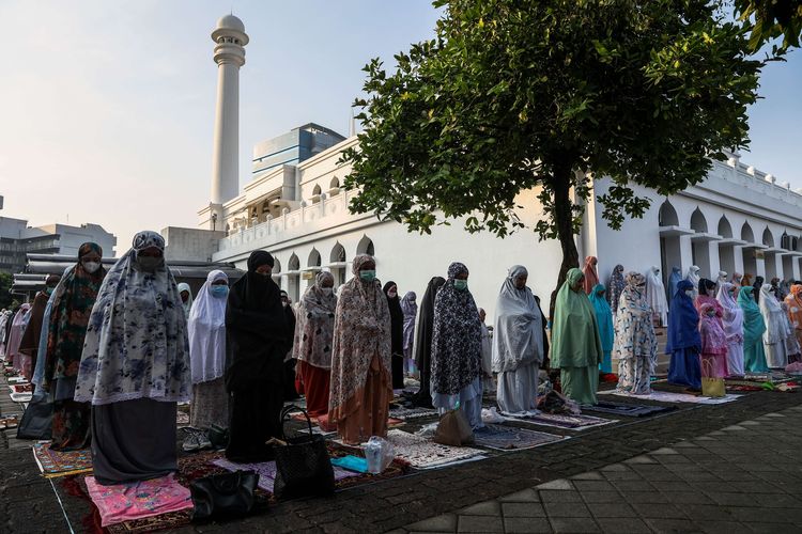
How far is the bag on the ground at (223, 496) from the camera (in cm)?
295.3
